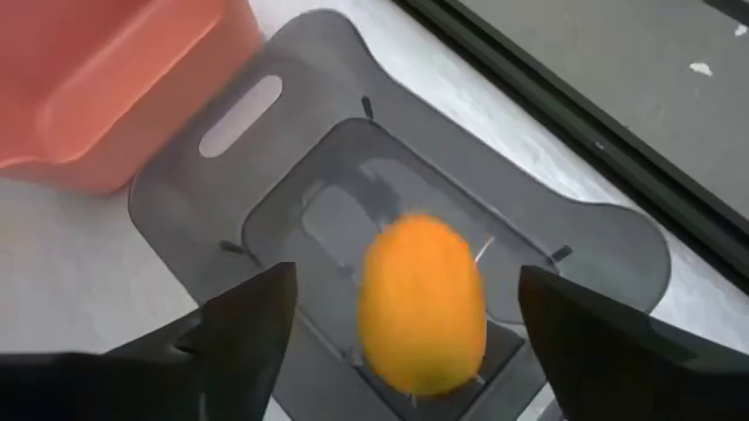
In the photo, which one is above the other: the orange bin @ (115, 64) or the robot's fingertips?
the orange bin @ (115, 64)
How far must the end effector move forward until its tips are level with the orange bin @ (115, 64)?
approx. 23.5cm
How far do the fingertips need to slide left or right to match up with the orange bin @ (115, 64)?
22.2cm left
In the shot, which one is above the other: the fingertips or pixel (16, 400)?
the fingertips
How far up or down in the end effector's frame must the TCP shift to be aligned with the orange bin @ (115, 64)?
6.0cm up
